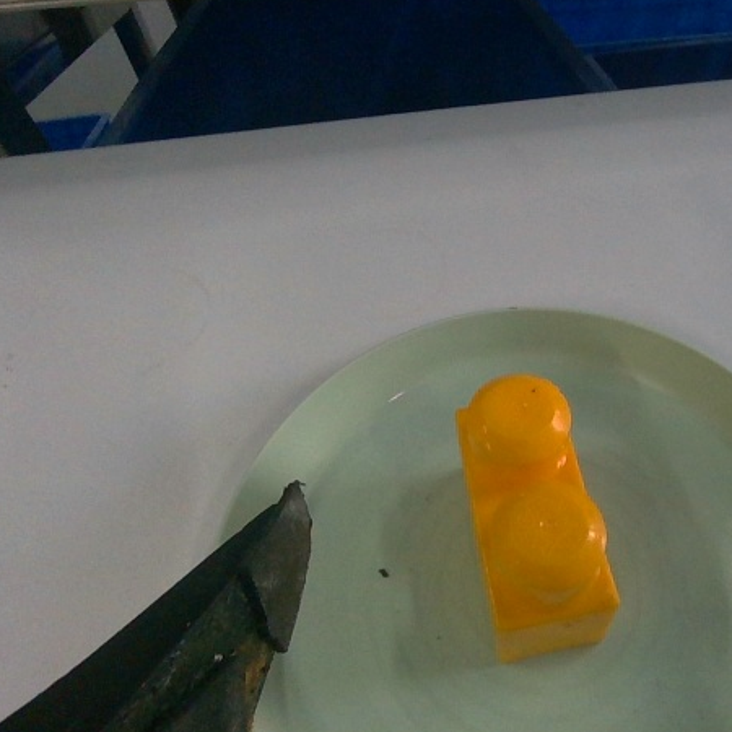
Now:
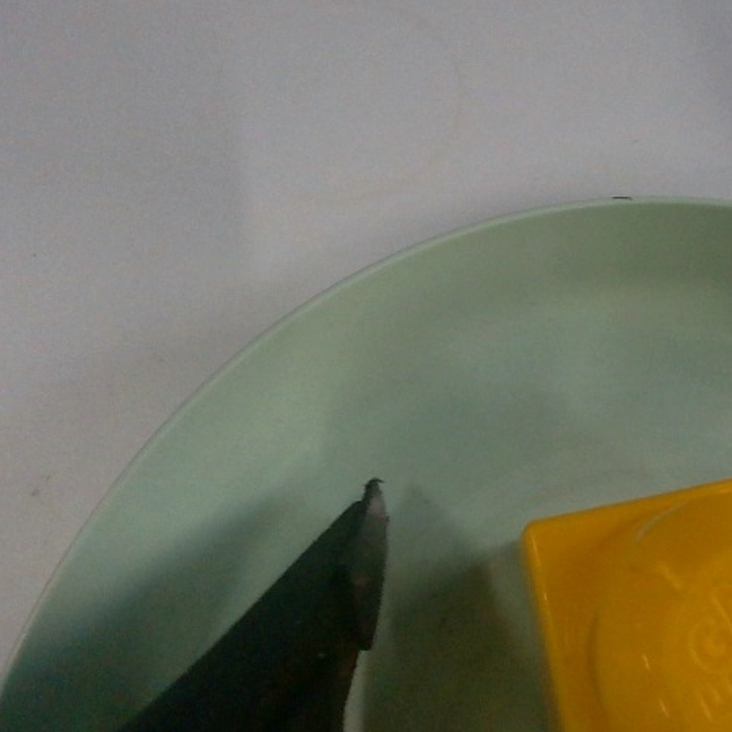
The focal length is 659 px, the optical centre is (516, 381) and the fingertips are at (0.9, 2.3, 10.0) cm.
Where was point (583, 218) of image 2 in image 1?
[498, 318]
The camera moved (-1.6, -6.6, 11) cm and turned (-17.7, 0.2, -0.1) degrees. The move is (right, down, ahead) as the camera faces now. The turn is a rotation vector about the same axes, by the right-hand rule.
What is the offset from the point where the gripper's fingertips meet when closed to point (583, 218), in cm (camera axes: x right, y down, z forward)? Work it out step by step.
Match in image 1: (498, 318)
Lens distortion: small
Corrected for the turn = (498, 318) rotated by (17.7, -0.2, 0.1) degrees = (494, 99)
Parallax in y = 99 - 218 = -119 px
Pixels from centre = 99 - 381 = -282 px
Depth = (focal length · move down - pixels from centre · move ahead) / parallax = (659 · (-6.6) - (-282) · 11) / (-119) = (-4349.4 - (-3102)) / (-119) = -1247.4 / (-119) = 10.5 cm
Right of the camera = (x - centre x) · depth / focal length = (583 - 516) · 10.5 / 659 = 1.1 cm
Down from the camera = (y - centre y) · depth / focal length = (218 - 381) · 10.5 / 659 = -2.6 cm
From the fingertips = (right, down, depth) - fingertips = (1.1, -2.6, 10.5) - (0.9, 2.3, 10.0) = (0.2, -4.9, 0.5) cm
Between the fingers? no
